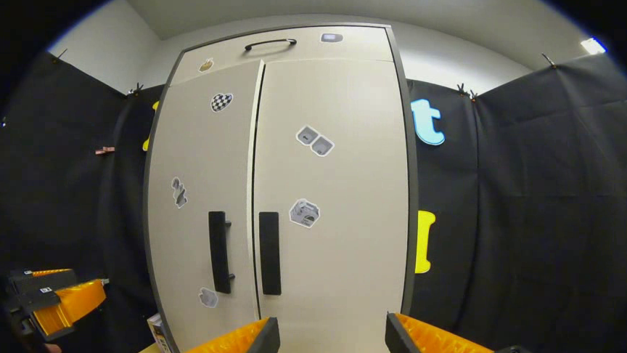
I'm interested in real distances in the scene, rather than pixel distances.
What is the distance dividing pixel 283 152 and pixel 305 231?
0.147 metres

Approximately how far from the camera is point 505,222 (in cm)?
77.8

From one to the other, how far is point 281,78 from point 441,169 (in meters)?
0.911

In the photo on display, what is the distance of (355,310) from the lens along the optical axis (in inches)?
12.71

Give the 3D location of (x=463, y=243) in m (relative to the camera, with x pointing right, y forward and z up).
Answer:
(0.750, 0.940, -0.349)

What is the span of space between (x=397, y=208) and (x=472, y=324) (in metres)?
1.115

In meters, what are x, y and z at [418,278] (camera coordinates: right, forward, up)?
(0.488, 0.897, -0.519)

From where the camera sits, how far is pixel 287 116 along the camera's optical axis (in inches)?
15.35

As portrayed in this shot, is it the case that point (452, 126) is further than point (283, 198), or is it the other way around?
point (452, 126)

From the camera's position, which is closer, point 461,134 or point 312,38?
point 312,38

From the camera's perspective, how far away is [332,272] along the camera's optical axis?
33.7 centimetres

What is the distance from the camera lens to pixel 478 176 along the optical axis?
100.7 centimetres

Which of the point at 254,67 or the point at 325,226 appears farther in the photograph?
the point at 254,67

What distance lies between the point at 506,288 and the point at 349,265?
0.938 meters

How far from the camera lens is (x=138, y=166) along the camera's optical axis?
930mm

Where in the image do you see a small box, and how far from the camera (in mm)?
(157,329), 508 mm

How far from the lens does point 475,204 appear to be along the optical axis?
98.3cm

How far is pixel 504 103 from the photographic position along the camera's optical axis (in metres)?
0.828
